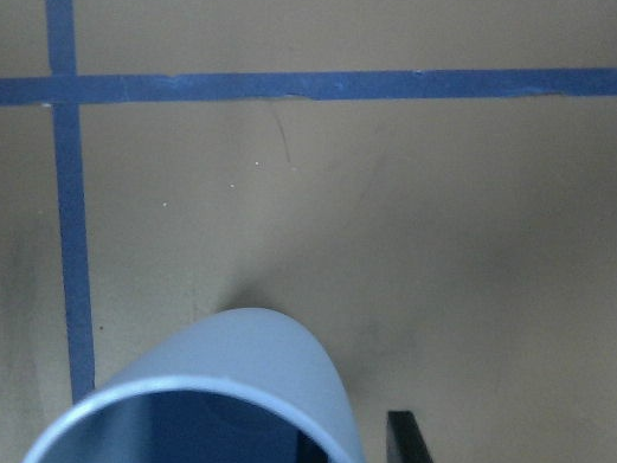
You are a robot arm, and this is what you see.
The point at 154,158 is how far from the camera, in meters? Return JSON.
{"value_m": 0.204}

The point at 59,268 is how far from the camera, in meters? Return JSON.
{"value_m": 0.211}

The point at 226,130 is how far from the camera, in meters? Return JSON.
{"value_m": 0.202}

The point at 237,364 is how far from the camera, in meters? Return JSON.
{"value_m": 0.137}

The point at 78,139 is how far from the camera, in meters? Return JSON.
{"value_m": 0.205}

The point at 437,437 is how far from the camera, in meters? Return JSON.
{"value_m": 0.212}

